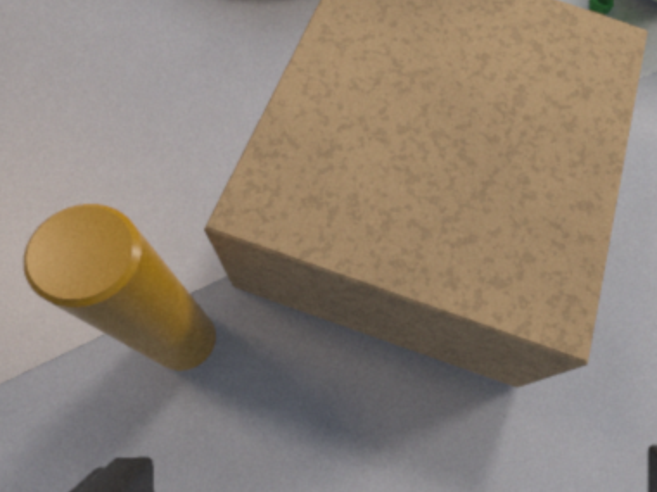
<question>What's the z-distance of the nut near (604, 2) from the camera?
A: 2449 mm
B: 518 mm
C: 1127 mm
D: 239 mm</question>
<answer>D: 239 mm</answer>
<question>Which is nearest the camera out of the spot at pixel (344, 332) and the box near (440, 166)?
A: the spot at pixel (344, 332)
B: the box near (440, 166)</question>
<answer>B: the box near (440, 166)</answer>
<question>Give me the direct distance from the spot at pixel (360, 26) to the cylinder near (116, 285).
A: 59 mm
B: 107 mm</question>
<answer>B: 107 mm</answer>
<question>Tell me the distance from the camera to the spot at pixel (170, 328).
A: 254 mm
B: 74 mm
C: 470 mm
D: 137 mm</question>
<answer>D: 137 mm</answer>
